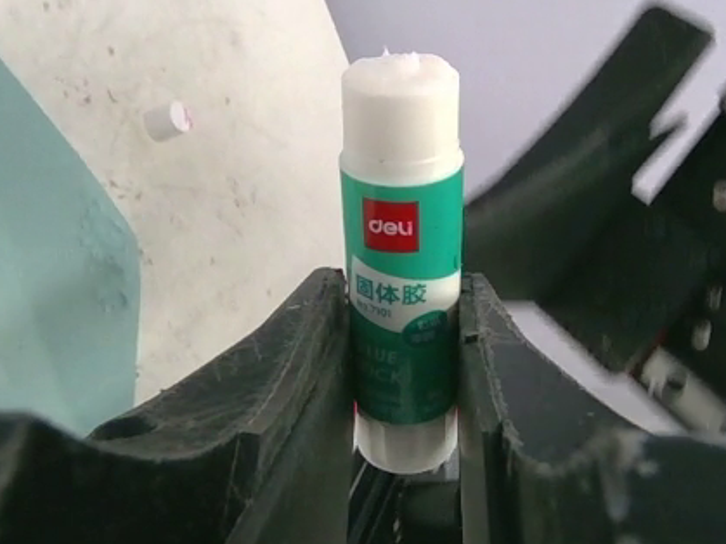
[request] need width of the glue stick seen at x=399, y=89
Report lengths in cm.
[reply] 1.8 cm
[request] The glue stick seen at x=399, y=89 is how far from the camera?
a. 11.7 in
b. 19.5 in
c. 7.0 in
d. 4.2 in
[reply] d
